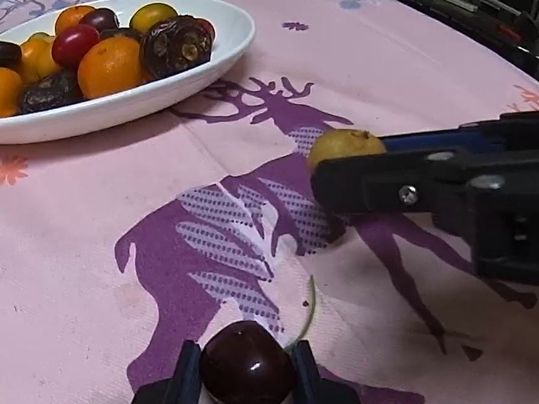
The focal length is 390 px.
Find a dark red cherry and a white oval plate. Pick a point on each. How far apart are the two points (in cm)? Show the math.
Dark red cherry: at (248, 376), depth: about 10.3 cm
White oval plate: at (231, 33), depth: about 26.7 cm
Difference across the image: about 20.8 cm
Depth difference = 26.7 - 10.3 = 16.4 cm
Total distance = sqrt(difference across the image^2 + depth difference^2) = sqrt(20.8^2 + 16.4^2) = 26.5 cm
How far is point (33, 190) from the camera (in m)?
0.176
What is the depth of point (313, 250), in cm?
16.1
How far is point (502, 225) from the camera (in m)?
0.056
